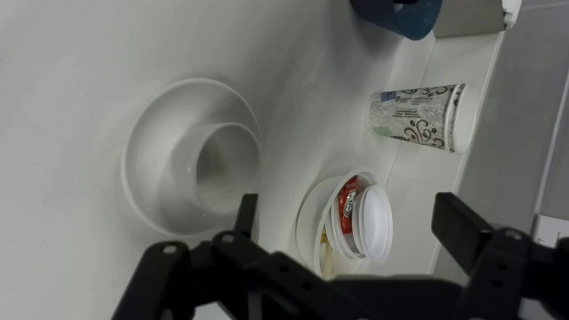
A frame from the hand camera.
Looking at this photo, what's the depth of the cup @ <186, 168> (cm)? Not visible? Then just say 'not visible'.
23.1
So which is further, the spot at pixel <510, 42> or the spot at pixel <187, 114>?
spot at pixel <510, 42>
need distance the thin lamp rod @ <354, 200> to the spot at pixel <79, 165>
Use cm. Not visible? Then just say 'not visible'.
not visible
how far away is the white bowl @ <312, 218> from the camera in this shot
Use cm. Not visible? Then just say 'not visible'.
36.6
